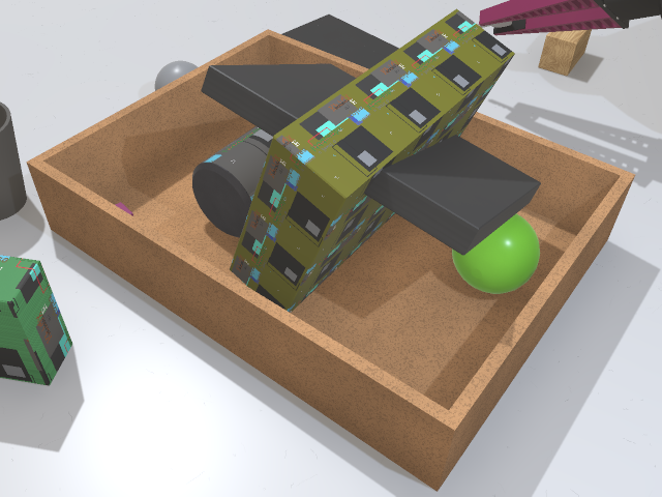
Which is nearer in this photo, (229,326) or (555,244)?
(229,326)

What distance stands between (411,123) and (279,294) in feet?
0.53

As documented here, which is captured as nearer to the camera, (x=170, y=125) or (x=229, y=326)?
(x=229, y=326)

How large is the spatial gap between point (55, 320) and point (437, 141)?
31.3 centimetres

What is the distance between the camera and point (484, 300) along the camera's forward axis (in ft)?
1.81

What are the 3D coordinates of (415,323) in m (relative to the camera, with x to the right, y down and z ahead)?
(0.066, 0.059, 0.534)

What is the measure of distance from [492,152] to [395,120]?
20.1 cm

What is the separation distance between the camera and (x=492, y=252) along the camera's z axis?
51.3cm

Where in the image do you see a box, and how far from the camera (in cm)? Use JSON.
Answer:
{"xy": [352, 150], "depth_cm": 42.8}

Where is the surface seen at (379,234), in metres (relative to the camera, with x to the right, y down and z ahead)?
(0.043, -0.012, 0.606)

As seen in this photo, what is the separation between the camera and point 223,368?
0.50 m

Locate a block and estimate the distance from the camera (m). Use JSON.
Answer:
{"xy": [563, 51], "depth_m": 0.801}

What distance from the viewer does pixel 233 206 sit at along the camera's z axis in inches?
22.24

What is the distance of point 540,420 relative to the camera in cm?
47.8

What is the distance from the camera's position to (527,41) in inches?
34.56

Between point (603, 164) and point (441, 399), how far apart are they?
24.8cm

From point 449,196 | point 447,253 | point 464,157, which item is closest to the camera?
point 449,196

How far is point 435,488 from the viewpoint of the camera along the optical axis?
0.44 meters

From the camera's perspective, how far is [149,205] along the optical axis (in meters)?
0.63
